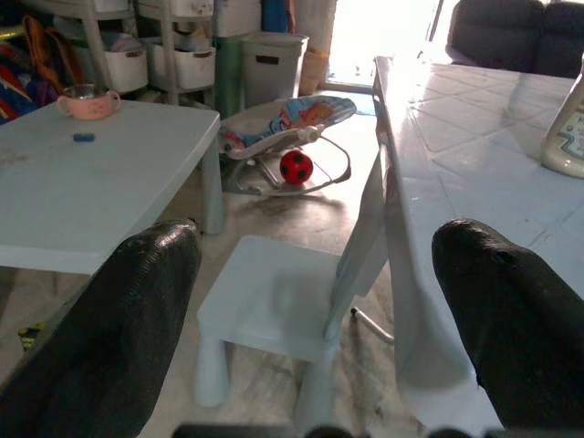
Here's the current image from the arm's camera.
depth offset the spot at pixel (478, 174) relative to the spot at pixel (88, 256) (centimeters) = -26.3
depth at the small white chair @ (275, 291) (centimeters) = 78.0
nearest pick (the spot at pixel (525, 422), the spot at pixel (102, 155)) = spot at pixel (525, 422)
